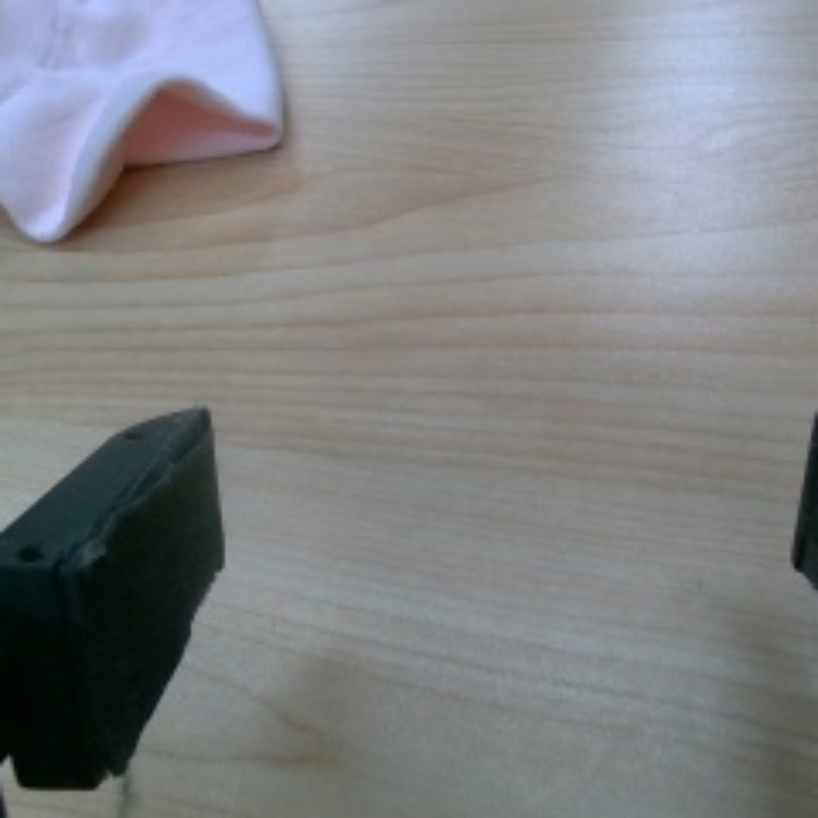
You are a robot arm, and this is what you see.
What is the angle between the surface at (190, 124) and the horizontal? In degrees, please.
approximately 83°
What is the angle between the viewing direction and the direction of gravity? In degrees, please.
approximately 38°
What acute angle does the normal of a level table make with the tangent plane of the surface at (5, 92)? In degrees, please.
approximately 71°
